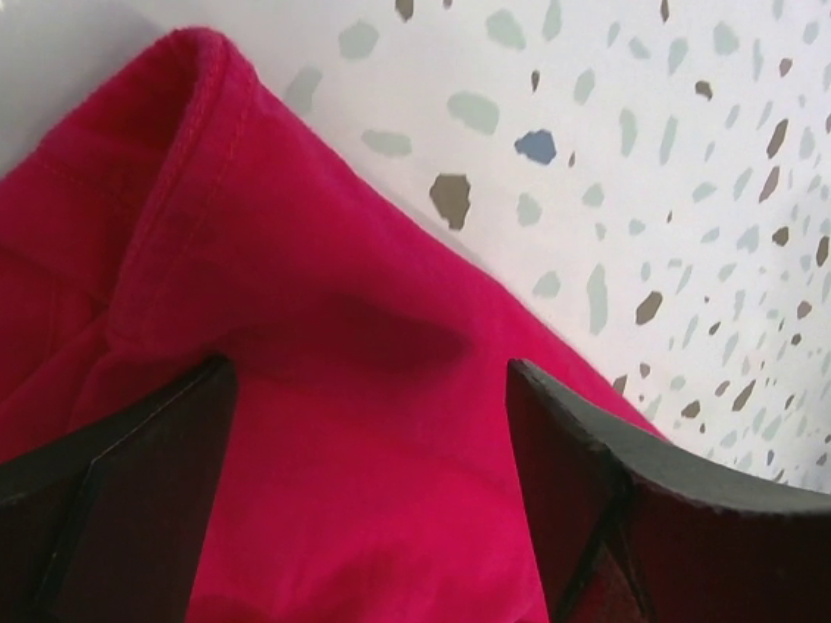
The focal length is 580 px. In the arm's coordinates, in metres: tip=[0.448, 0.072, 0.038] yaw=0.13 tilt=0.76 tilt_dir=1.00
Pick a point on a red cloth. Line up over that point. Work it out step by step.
Red cloth: pixel (178, 225)
Going straight down, the gripper lands at: (338, 346)
Gap right in the picture ≈ -0.040 m
Gap up in the picture ≈ 0.040 m
Picture right, in the arm's axes = (cos(yaw), sin(yaw)) = (cos(0.13), sin(0.13)) = (0.992, 0.130)
Picture up, in the arm's axes = (-sin(yaw), cos(yaw)) = (-0.130, 0.992)
Move = gap right · picture right + gap up · picture up = -0.040 · (0.992, 0.130) + 0.040 · (-0.130, 0.992) = (-0.045, 0.034) m
Goal = tip + move = (0.448, 0.072) + (-0.045, 0.034) = (0.403, 0.106) m
Length of the move = √((-0.045)² + 0.034²) = 0.056 m
Lined up to begin with (within 0.02 m)? 0.056 ≥ 0.02, so no
